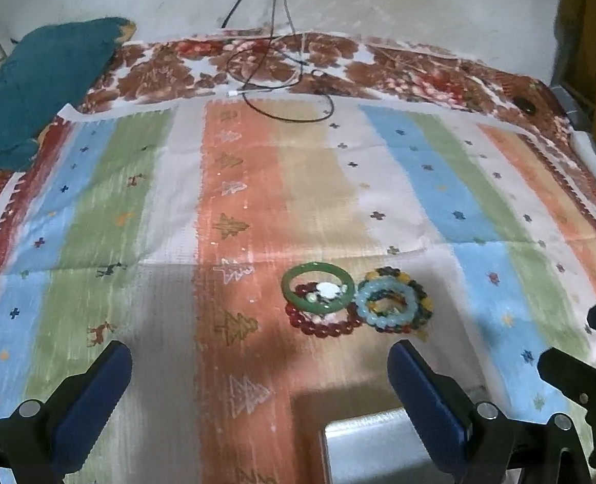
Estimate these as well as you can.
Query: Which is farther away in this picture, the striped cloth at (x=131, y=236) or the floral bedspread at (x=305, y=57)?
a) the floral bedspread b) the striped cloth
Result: a
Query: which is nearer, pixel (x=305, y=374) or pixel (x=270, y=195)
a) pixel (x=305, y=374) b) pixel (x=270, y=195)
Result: a
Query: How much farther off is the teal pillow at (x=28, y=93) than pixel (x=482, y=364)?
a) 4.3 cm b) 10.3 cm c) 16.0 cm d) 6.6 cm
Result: c
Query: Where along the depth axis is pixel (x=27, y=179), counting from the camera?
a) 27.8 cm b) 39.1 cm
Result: b
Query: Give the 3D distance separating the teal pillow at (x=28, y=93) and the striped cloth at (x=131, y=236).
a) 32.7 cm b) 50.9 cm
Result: b
